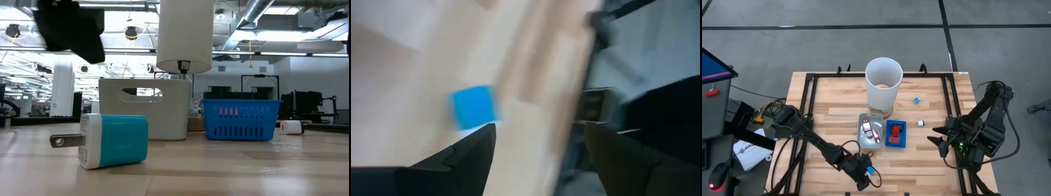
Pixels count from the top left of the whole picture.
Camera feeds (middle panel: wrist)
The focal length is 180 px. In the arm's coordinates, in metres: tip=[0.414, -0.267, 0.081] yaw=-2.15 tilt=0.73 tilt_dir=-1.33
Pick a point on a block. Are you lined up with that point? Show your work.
Block: pixel (472, 106)
Going straight down, the gripper lands at: (491, 129)
Gap right in the picture ≈ -0.029 m
Gap up in the picture ≈ 0.019 m
Picture right, in the arm's axes = (cos(yaw), sin(yaw)) = (cos(-2.15), sin(-2.15)) = (-0.547, -0.837)
Picture up, in the arm's axes = (-sin(yaw), cos(yaw)) = (0.837, -0.547)
Move = gap right · picture right + gap up · picture up = -0.029 · (-0.547, -0.837) + 0.019 · (0.837, -0.547) = (0.032, 0.014) m
Target = tip + move = (0.414, -0.267) + (0.032, 0.014) = (0.446, -0.253) m
Length of the move = √(0.032² + 0.014²) = 0.035 m
Lined up (within 0.02 m)? 0.035 ≥ 0.02, so no
